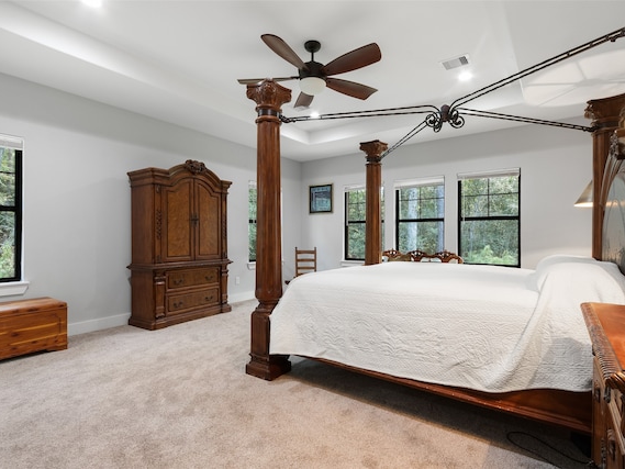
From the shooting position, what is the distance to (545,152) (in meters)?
4.34

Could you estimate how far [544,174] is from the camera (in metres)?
4.35

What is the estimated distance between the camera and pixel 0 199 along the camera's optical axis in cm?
344

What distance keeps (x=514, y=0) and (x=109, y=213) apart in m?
4.42

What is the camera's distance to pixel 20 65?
3.18 metres

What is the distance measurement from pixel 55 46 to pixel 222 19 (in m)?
1.41

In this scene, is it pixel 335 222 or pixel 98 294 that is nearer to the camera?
pixel 98 294

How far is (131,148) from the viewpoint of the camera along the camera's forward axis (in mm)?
4350

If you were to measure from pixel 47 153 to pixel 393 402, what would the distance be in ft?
13.4

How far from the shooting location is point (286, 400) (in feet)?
7.39

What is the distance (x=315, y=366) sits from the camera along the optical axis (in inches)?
112

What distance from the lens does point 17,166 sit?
3513mm

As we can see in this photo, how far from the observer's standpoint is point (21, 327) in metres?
3.09

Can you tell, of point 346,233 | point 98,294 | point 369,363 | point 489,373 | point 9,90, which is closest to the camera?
point 489,373

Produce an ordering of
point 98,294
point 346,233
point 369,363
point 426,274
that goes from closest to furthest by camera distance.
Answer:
point 369,363
point 426,274
point 98,294
point 346,233

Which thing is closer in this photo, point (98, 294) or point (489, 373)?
point (489, 373)

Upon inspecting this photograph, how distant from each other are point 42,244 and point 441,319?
12.9 ft

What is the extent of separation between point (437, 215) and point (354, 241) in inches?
63.5

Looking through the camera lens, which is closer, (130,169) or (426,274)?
(426,274)

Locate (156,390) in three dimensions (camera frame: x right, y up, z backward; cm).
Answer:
(-109, -110, -243)

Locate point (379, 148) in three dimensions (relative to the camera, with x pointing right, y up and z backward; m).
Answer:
(0.78, 0.98, -3.85)

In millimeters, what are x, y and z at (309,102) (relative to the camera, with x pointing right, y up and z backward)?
(-26, 1347, -3470)

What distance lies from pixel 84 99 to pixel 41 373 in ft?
9.42
